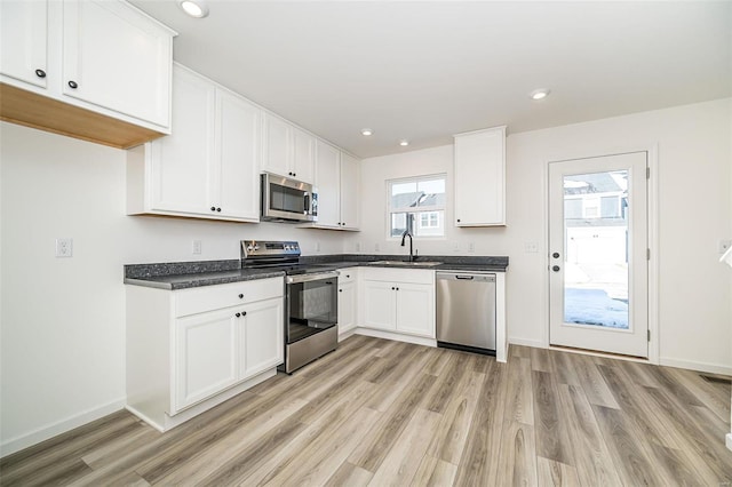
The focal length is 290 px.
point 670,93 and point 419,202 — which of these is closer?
point 670,93

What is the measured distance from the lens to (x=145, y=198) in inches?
75.9

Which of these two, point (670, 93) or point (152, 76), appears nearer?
point (152, 76)

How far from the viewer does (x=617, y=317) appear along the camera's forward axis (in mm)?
3029

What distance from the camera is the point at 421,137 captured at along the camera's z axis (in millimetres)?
3598

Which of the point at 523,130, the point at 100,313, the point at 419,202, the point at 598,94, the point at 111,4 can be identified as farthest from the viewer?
the point at 419,202

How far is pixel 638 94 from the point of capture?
254 centimetres

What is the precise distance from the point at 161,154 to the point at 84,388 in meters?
1.63

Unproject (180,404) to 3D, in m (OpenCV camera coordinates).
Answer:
(-1.17, 1.02, 1.83)

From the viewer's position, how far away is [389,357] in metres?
3.01

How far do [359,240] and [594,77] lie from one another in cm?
320

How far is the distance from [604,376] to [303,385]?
2.64 m

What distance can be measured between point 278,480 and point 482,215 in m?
2.99

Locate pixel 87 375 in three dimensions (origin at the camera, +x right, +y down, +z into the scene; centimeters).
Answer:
(-184, 87, 192)

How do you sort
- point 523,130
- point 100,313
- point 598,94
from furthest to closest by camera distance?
point 523,130, point 598,94, point 100,313

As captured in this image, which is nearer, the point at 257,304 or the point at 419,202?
the point at 257,304

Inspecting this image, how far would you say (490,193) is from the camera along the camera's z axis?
3.28 meters

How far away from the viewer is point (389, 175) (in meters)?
4.32

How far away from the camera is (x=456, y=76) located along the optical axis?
227 centimetres

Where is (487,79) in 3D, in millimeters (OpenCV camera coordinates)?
(972, -1310, 2311)

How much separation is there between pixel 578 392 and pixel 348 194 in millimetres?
3280

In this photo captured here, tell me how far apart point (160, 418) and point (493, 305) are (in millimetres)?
2870

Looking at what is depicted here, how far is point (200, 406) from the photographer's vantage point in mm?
2008
